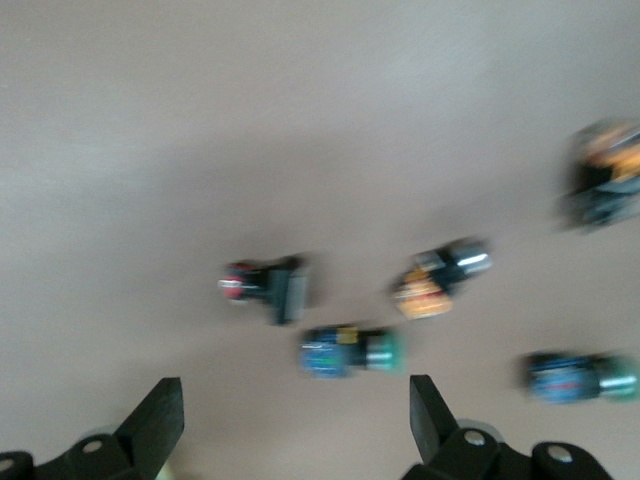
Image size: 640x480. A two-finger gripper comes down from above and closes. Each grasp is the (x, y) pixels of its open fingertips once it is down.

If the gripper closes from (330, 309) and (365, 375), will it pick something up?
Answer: Yes

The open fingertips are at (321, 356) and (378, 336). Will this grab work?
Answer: No

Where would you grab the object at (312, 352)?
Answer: [[349, 319], [350, 372]]

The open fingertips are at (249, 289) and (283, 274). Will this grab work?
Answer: No

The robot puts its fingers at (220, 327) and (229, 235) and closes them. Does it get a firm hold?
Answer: No

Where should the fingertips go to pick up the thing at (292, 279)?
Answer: [[242, 250], [296, 326]]

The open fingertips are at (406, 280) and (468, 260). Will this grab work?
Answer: No

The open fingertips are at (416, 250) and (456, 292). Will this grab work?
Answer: Yes

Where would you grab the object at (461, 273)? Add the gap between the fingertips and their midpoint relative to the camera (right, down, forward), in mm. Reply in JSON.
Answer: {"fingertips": [[411, 251], [458, 293]], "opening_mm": 56, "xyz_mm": [92, 25, 317]}

